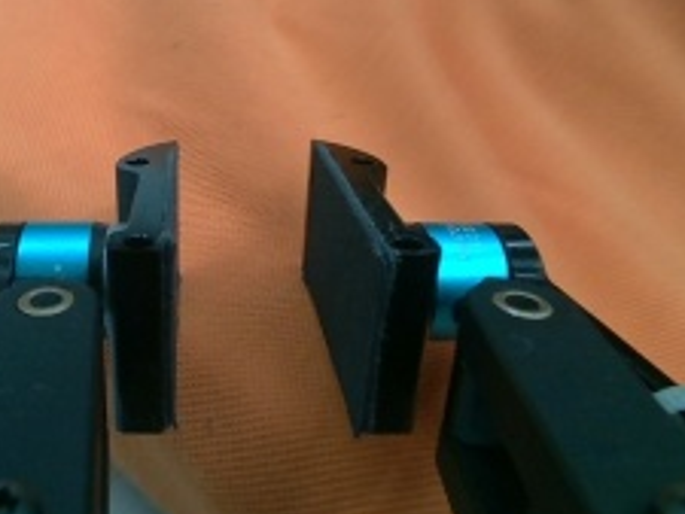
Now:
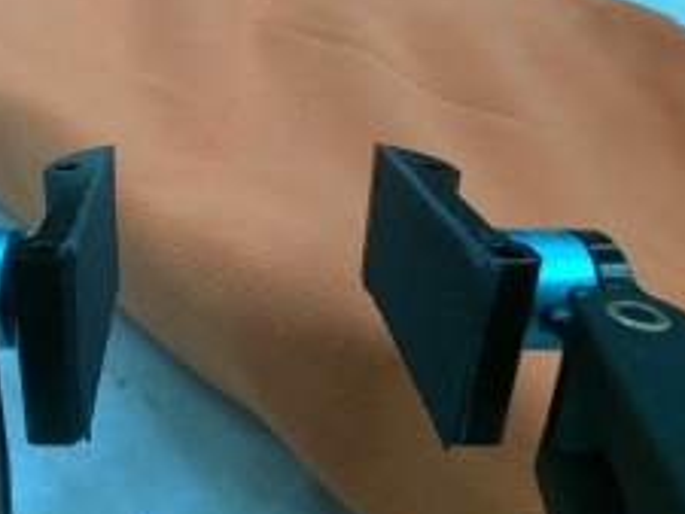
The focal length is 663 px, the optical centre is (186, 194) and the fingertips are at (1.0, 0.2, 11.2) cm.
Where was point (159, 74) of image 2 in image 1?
[155, 85]
